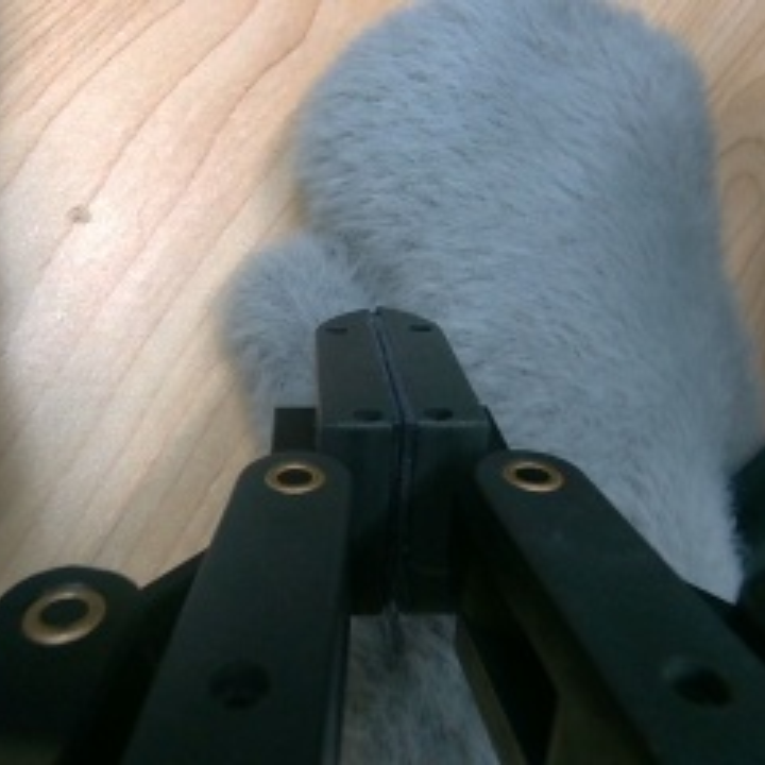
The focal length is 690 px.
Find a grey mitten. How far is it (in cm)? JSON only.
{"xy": [505, 167], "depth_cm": 12.6}
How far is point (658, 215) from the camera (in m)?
0.135
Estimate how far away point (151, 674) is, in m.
0.061
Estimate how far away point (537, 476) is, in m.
0.076
